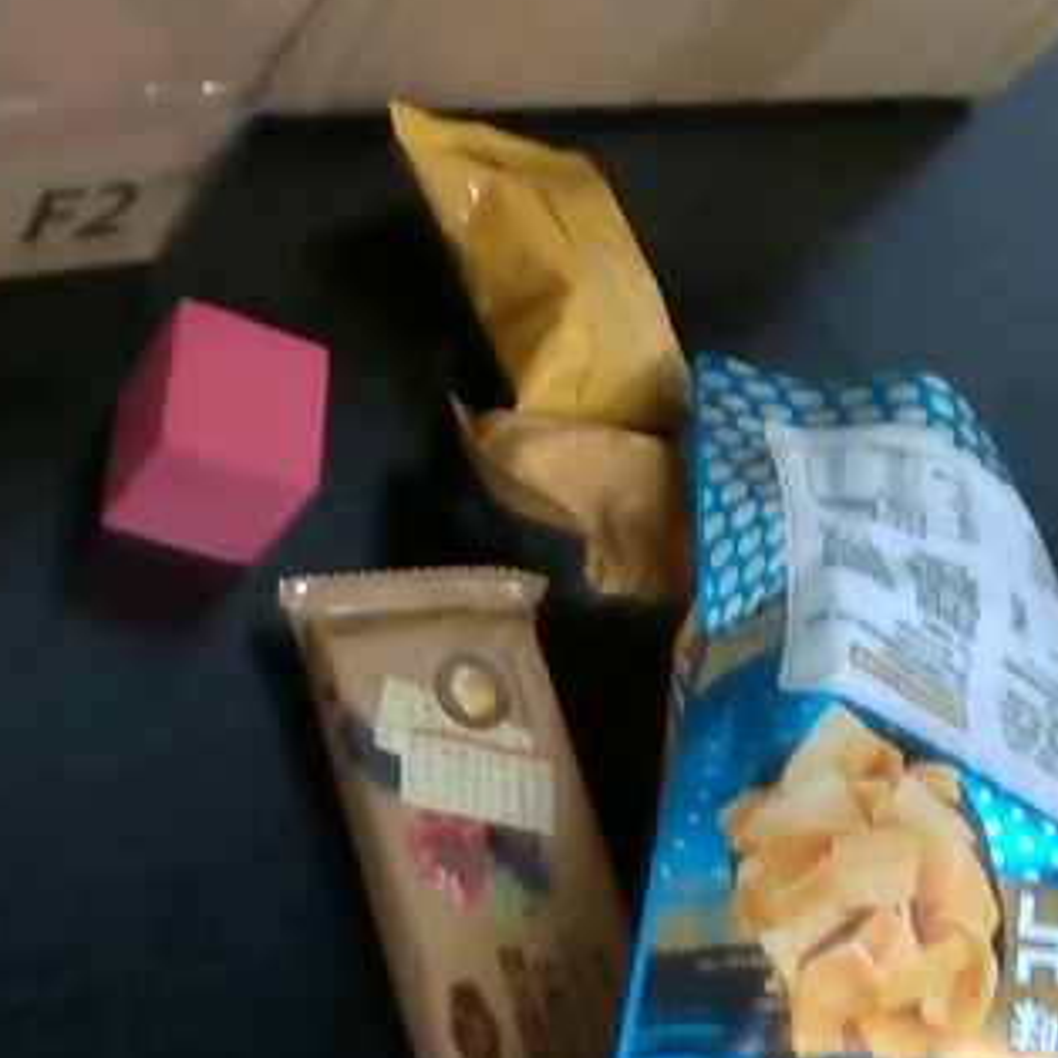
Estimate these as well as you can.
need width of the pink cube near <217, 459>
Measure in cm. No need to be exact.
5 cm
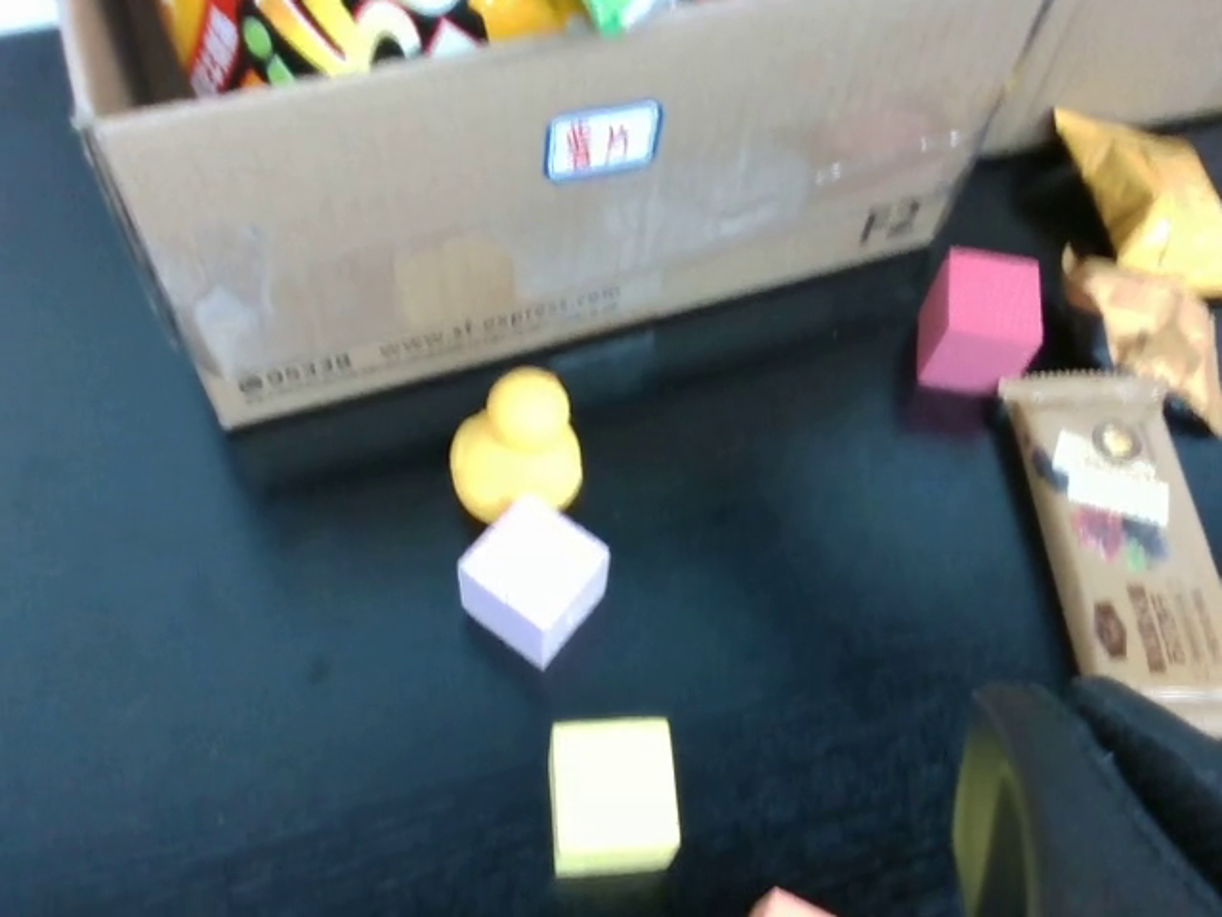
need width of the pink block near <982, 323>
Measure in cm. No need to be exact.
5 cm
